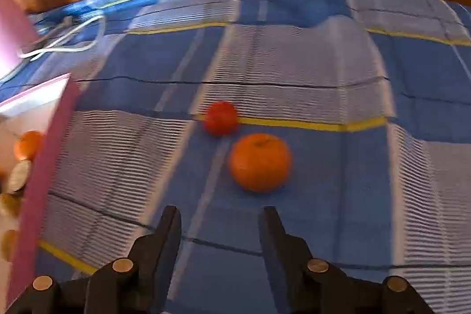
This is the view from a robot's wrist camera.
What's the small red fruit's width?
[A] 0.020 m
[B] 0.044 m
[C] 0.014 m
[D] 0.030 m
Answer: D
Give me the depth of the small red fruit.
[A] 0.838 m
[B] 0.216 m
[C] 0.426 m
Answer: B
If I drew a straight line from the small red fruit at [221, 118] to the pink-rimmed tray at [48, 151], how long would it be?
[A] 0.792 m
[B] 0.372 m
[C] 0.175 m
[D] 1.687 m
Answer: C
